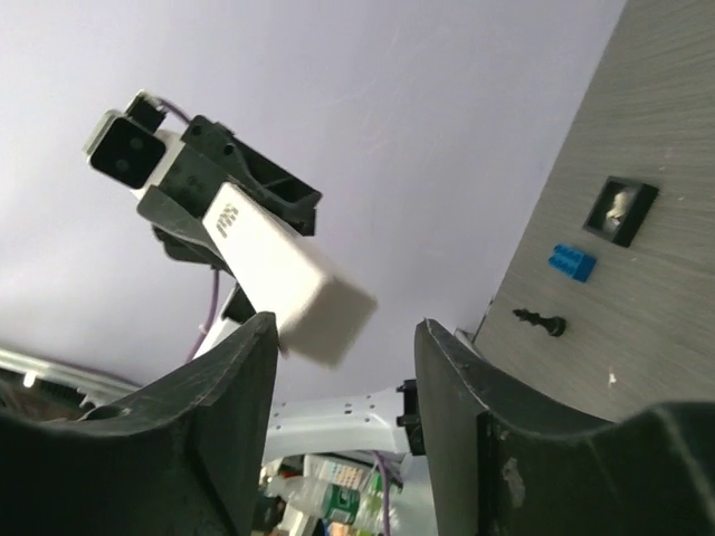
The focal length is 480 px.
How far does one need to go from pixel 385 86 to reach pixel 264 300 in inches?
27.27

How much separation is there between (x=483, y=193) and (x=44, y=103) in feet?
2.369

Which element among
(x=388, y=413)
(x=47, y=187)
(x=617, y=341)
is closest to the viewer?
(x=617, y=341)

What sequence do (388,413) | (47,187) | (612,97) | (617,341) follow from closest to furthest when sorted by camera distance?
(617,341) → (388,413) → (612,97) → (47,187)

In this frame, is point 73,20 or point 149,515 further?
point 73,20

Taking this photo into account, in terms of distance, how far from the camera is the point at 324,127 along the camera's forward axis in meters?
0.792

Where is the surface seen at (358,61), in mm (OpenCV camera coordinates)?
(1, -330, 772)

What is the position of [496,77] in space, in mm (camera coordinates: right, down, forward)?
(230, -315, 796)

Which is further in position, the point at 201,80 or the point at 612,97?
the point at 201,80

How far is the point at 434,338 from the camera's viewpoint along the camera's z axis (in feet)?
0.387

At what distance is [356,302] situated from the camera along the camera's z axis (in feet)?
0.510

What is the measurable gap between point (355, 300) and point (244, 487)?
0.226ft

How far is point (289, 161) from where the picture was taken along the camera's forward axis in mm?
798

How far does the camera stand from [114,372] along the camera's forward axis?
0.841 metres

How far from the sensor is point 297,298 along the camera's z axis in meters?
0.152

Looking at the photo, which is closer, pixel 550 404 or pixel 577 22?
pixel 550 404

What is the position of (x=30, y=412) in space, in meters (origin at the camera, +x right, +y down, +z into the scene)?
(-0.481, 0.213, 0.702)

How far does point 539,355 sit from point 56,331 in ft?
2.539

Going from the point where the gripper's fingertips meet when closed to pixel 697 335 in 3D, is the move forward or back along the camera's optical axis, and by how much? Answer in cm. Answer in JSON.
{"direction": "forward", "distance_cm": 25.1}

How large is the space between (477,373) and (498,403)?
0.057 feet

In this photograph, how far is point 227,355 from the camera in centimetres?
10.5

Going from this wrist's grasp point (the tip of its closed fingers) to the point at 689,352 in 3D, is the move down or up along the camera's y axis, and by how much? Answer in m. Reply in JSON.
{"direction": "down", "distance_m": 0.053}

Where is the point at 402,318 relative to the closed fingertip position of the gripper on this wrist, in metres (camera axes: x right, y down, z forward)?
(0.086, 0.075, 0.731)

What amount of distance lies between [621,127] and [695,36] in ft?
0.382

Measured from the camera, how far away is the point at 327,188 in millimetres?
813

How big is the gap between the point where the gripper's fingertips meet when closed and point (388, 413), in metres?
0.432

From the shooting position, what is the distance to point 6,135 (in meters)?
0.746
